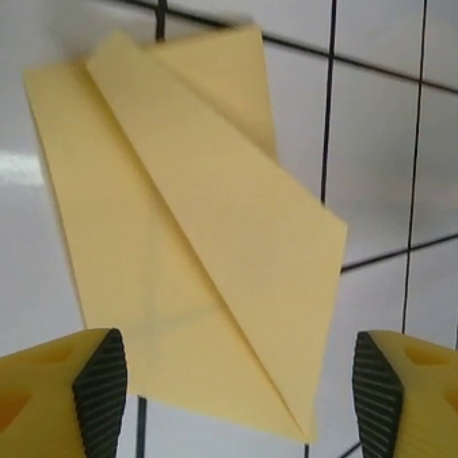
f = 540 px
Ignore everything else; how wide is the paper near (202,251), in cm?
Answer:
8.2 cm
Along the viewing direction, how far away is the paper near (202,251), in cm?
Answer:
17.4 cm
